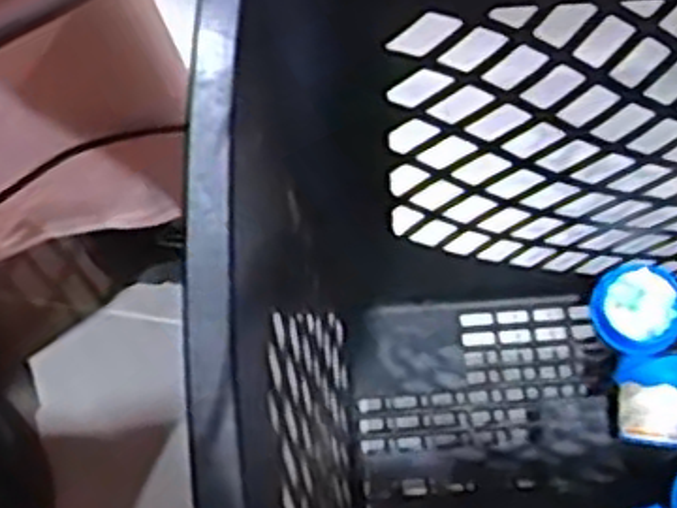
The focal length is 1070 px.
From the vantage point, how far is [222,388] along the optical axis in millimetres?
397

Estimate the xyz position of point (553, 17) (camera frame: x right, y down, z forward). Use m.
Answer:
(0.112, -0.123, 0.550)

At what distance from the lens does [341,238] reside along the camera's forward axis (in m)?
0.70

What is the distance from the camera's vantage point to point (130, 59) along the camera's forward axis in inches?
26.01

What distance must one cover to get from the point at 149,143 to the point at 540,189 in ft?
0.84

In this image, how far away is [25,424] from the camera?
2.992 ft

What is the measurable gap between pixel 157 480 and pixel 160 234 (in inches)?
8.44

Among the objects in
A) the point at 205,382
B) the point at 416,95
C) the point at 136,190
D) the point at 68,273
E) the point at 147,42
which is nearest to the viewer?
the point at 205,382

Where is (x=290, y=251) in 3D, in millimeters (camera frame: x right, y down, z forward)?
(-29, -2, 655)

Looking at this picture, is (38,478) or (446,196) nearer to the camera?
(446,196)

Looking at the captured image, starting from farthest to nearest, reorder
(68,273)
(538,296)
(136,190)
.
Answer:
(68,273) → (538,296) → (136,190)

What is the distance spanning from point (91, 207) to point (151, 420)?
0.770 ft

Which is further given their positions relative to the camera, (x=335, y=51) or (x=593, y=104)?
(x=593, y=104)

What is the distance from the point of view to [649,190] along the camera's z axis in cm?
70.4

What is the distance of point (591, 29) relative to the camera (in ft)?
1.84

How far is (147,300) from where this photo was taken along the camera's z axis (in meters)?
0.95

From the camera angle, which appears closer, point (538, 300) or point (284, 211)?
point (284, 211)

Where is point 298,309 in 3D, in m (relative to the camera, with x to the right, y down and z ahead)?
(-0.027, 0.037, 0.716)

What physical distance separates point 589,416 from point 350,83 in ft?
1.32

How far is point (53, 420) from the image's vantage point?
920 millimetres

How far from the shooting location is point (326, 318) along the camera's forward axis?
75.8 centimetres

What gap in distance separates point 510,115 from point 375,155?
8.6 cm

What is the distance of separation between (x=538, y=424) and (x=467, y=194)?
231mm
